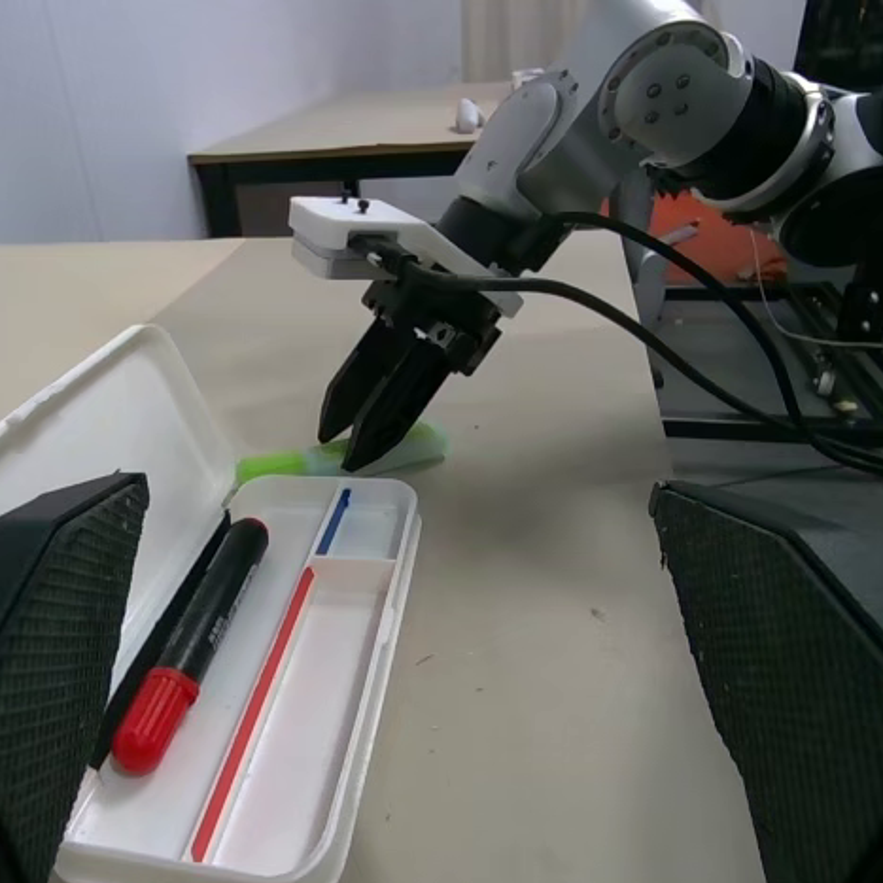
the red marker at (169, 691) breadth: 15 millimetres
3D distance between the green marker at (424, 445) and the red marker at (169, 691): 173 millimetres
